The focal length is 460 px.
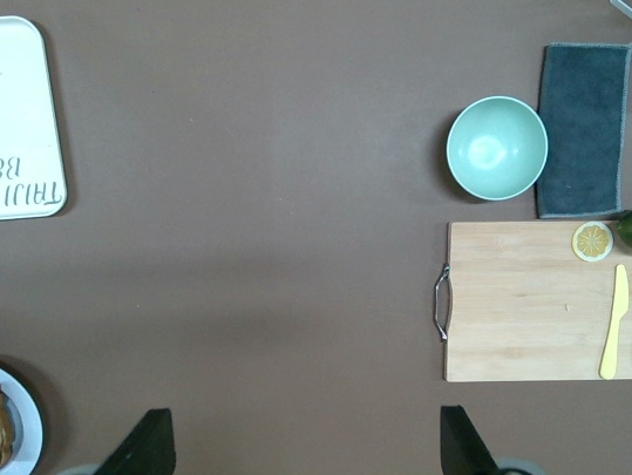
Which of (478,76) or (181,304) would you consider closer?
(478,76)

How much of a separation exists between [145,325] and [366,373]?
0.332 metres

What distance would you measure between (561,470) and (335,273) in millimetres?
469

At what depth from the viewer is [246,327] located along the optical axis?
26.24 inches

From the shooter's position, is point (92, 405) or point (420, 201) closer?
point (420, 201)

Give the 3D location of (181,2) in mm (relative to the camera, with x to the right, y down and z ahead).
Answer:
(-181, -315, 623)

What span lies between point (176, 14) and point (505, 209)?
528mm

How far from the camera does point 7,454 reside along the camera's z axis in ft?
2.190

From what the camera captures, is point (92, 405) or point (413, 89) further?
point (92, 405)

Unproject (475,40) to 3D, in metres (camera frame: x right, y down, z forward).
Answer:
(0.218, -0.269, 0.614)

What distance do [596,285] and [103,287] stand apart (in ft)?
2.344

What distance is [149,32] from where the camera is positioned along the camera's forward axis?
0.629 m

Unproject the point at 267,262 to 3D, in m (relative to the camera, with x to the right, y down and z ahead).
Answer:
(-0.068, 0.036, 0.656)

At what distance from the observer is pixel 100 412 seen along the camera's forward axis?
68.9cm

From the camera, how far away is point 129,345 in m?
0.676

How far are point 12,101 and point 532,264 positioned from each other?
2.493 feet

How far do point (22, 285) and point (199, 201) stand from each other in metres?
0.289

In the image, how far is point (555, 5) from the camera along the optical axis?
0.605m

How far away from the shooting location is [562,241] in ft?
2.064

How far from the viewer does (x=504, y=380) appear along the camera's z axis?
652 mm

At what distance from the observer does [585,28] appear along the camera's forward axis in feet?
1.990
